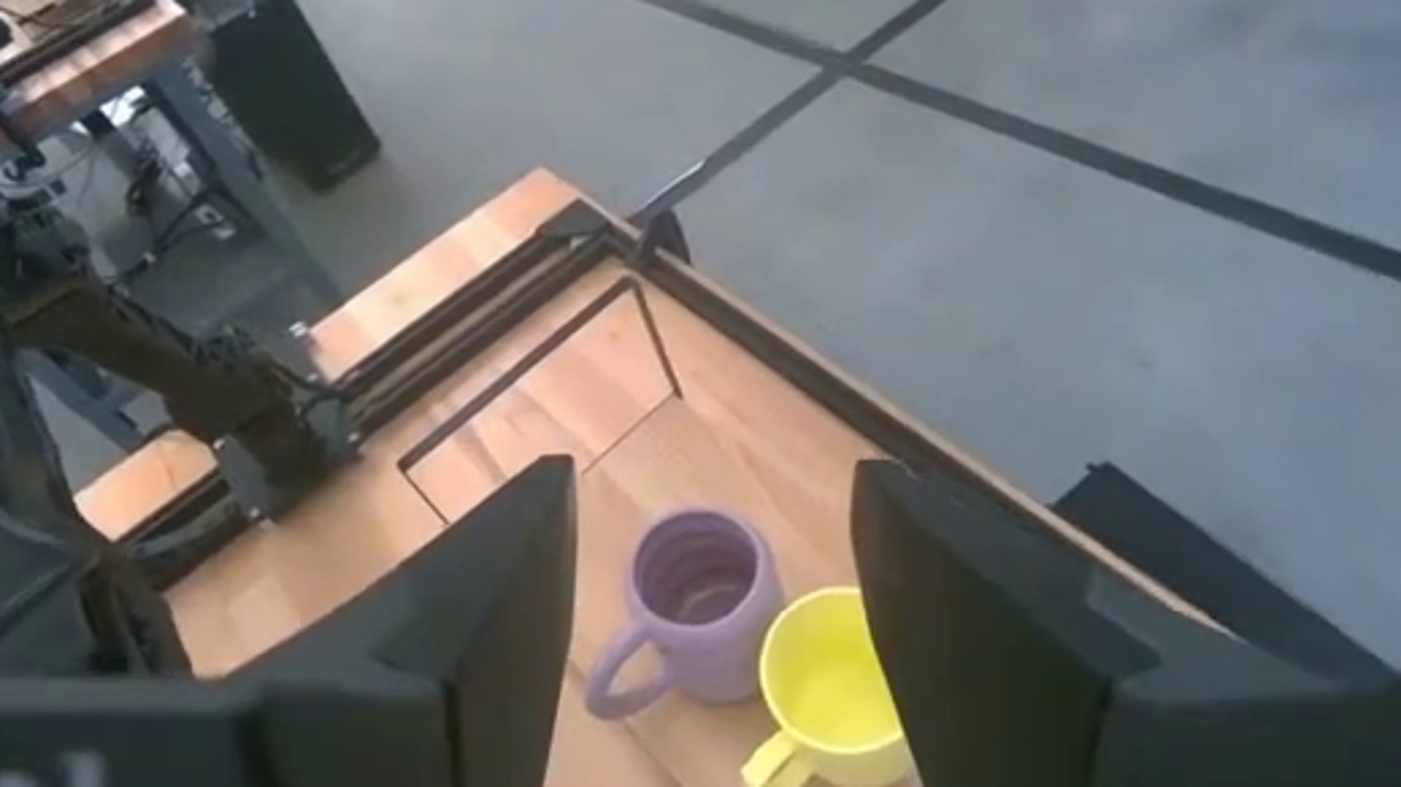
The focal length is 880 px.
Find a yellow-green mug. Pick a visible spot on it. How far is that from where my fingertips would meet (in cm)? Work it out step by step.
Where the fingertips would meet: pixel (726, 510), depth: about 10.9 cm
Yellow-green mug: pixel (837, 742), depth: about 48.2 cm
Ahead = object depth - fingertip depth = 48.2 - 10.9 = 37.3 cm
Right of the fingertips: about 9.8 cm
Down from the fingertips: about 19.2 cm
Distance = sqrt(ahead^2 + right^2 + down^2) = sqrt(37.3^2 + 9.8^2 + 19.2^2) = 43.1 cm
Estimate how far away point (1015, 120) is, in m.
2.26
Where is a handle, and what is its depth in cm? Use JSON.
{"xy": [774, 772], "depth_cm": 46.9}
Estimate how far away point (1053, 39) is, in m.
2.44
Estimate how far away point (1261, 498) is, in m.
1.46
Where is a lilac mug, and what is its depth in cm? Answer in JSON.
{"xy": [704, 577], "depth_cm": 53.7}
